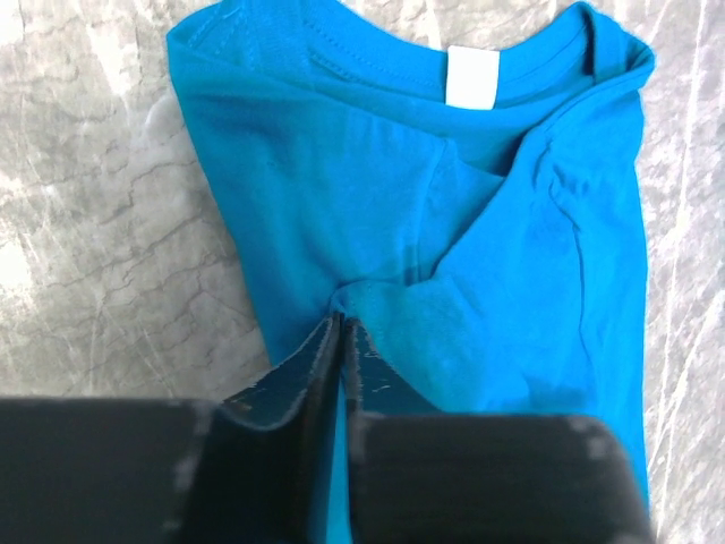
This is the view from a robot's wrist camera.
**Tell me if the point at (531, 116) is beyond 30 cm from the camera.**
Nope

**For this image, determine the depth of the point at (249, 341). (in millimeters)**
143 mm

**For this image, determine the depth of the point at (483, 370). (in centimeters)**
18.2 cm

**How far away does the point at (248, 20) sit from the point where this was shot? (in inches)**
5.2 in

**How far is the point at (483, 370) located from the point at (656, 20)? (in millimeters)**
230 mm

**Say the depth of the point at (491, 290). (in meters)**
0.187 m

